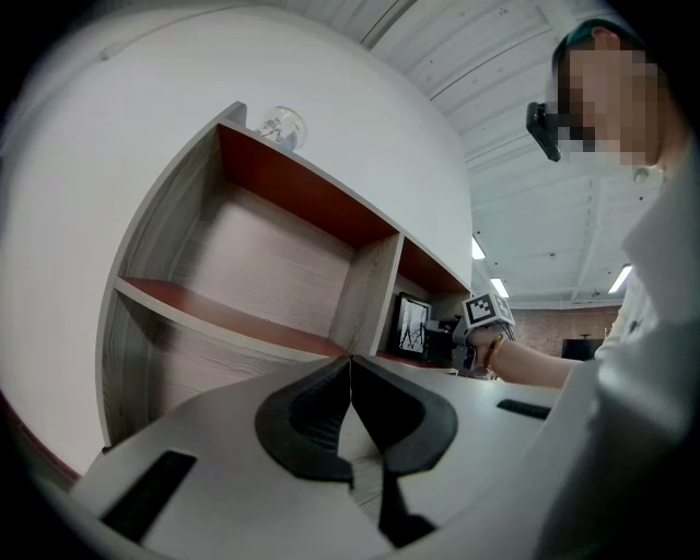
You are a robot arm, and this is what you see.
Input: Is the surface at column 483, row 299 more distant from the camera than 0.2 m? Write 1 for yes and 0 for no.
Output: 1
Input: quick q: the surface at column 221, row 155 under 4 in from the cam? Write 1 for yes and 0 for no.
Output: 0
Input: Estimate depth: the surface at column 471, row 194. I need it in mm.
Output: 1678 mm.
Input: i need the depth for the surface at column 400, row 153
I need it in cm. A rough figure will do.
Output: 49 cm.
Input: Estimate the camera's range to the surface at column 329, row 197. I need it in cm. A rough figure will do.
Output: 22 cm.
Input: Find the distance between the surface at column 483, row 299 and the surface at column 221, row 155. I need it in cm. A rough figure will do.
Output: 52 cm.
